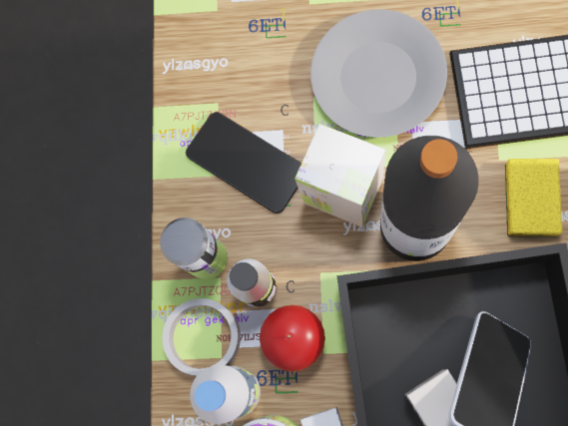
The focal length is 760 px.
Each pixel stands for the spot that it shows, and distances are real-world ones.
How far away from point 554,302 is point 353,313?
23.8 centimetres

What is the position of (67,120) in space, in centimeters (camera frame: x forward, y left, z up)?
(199.3, 56.1, 24.1)

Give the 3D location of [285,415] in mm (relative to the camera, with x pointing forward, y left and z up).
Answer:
(910, -3, -242)

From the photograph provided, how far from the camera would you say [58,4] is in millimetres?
2065

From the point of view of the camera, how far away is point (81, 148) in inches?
77.66

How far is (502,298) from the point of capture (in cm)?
90.8

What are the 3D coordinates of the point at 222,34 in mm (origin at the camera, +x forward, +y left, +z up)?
(1021, 83, 239)

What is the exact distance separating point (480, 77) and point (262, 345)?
43.1 cm

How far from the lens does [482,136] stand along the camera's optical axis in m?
0.938

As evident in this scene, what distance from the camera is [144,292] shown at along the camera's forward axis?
187.7 centimetres

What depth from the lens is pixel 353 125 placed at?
958mm

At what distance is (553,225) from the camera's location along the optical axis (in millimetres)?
898

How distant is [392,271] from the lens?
85.7 centimetres

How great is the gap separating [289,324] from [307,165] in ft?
0.597

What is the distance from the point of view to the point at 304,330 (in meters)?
0.861
